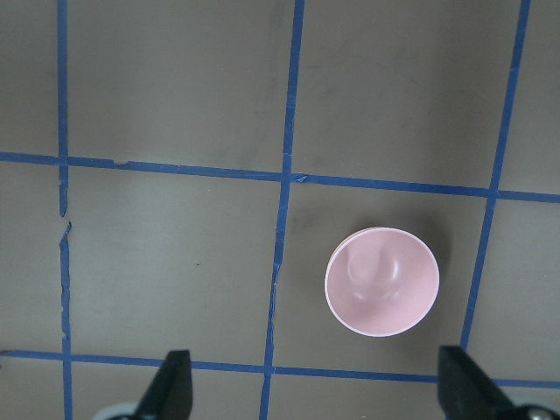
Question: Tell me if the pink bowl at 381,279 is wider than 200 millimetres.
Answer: no

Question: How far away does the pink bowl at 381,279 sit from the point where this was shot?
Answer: 19 inches

